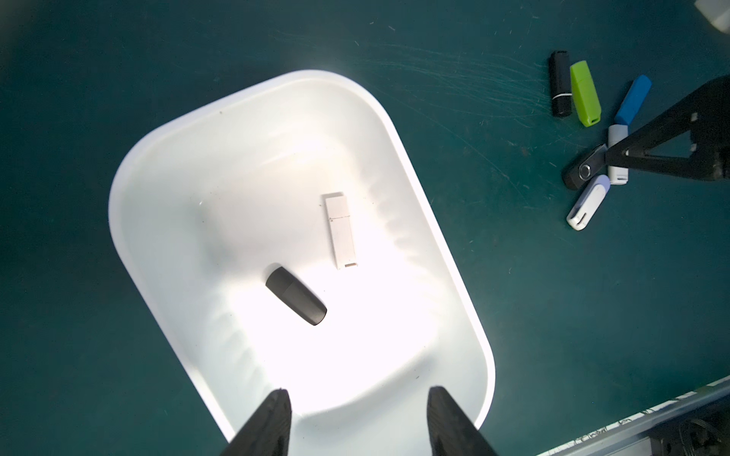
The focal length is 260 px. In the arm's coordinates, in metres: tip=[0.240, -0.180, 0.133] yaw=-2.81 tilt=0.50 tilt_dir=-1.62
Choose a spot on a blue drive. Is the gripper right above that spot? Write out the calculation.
Blue drive: pixel (642, 83)
Where the gripper would land: (333, 301)
Gap right in the image ≈ 0.324 m
Gap up in the image ≈ 0.200 m
Image right, in the arm's axes = (cos(yaw), sin(yaw)) = (cos(-2.81), sin(-2.81)) = (-0.946, -0.326)
Image up, in the arm's axes = (-sin(yaw), cos(yaw)) = (0.326, -0.946)
Move = gap right × image right + gap up × image up = 0.324 × (-0.946, -0.326) + 0.200 × (0.326, -0.946) = (-0.241, -0.295) m
Goal = tip + move = (0.240, -0.180) + (-0.241, -0.295) = (-0.001, -0.475) m
Distance to move = √((-0.241)² + (-0.295)²) = 0.381 m
Lined up (within 0.02 m)? 0.381 ≥ 0.02, so no
